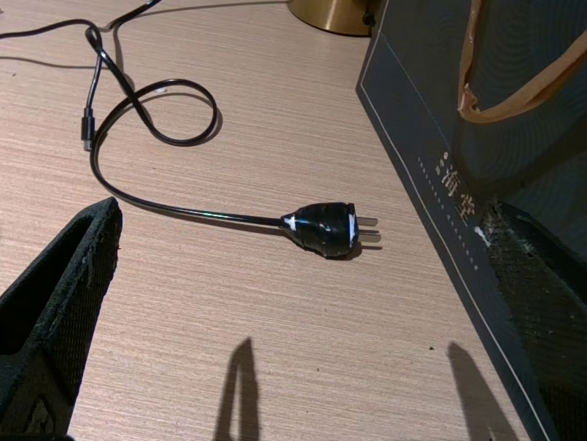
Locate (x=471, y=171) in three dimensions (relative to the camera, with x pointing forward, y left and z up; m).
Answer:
(0.269, -0.099, 0.027)

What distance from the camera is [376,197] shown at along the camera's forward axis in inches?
13.00

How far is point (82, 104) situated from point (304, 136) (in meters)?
0.17

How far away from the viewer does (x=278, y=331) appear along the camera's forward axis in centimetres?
25.0

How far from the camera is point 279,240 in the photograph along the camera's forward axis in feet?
0.96

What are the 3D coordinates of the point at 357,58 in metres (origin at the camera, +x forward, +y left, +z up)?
(0.444, -0.059, 0.150)

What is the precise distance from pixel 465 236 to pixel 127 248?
0.20m

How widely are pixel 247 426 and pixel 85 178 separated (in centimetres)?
18.7

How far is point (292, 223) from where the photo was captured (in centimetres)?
28.2

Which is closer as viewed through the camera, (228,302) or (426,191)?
(228,302)

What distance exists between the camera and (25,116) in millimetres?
327

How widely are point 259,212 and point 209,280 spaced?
0.06 metres

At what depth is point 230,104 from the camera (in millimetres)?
371

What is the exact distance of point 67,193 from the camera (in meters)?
0.29

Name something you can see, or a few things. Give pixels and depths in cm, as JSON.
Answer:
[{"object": "dark bag", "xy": [561, 124], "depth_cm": 20.6}]

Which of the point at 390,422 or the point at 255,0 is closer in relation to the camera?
the point at 390,422

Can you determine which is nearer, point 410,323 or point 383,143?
point 410,323

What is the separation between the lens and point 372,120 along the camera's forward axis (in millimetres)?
379
